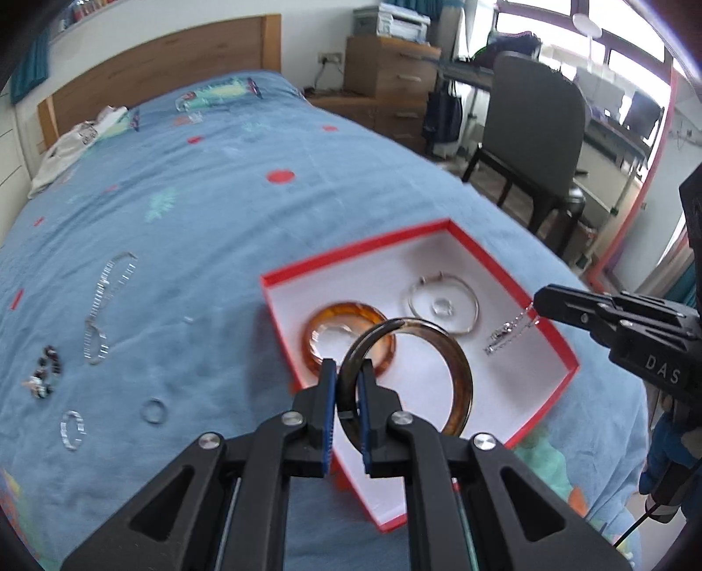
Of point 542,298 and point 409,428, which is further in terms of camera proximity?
point 542,298

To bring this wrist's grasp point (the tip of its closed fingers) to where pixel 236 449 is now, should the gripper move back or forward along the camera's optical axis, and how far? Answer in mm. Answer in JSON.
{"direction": "back", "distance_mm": 66}

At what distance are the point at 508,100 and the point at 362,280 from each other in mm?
932

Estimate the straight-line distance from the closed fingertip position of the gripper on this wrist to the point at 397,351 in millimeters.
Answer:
93

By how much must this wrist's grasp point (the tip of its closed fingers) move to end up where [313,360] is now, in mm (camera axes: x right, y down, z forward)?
(-26, 14, 68)

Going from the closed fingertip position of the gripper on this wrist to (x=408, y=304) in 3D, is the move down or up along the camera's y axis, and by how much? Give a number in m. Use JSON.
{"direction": "up", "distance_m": 0.027}

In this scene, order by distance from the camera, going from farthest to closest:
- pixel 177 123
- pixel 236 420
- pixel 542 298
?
pixel 177 123, pixel 236 420, pixel 542 298

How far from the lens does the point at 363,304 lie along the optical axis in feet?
0.755

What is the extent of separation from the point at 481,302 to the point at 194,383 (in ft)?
0.879

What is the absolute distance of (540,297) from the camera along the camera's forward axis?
5.22 inches

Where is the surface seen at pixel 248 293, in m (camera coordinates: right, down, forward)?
(-0.091, -0.002, 0.236)

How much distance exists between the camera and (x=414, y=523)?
0.131 ft

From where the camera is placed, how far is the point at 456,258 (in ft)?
0.875

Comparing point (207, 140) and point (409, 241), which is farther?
point (207, 140)

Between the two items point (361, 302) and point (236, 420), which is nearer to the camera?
point (236, 420)

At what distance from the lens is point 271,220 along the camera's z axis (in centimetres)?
30.7

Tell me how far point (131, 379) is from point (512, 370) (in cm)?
33.4

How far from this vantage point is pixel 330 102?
1.202 meters

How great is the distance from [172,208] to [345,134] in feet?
1.385

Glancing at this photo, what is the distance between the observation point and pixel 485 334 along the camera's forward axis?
0.223 m

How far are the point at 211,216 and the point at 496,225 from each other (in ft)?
1.297

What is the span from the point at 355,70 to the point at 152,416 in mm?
1912

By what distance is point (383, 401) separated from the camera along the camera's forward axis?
0.089 meters

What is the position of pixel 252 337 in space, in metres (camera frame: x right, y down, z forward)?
(-0.077, 0.034, 0.208)

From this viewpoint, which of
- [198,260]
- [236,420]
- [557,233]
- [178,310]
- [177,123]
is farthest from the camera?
[557,233]

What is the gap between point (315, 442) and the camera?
0.069 metres

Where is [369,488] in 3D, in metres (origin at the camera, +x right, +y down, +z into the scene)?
(0.015, 0.129, 0.146)
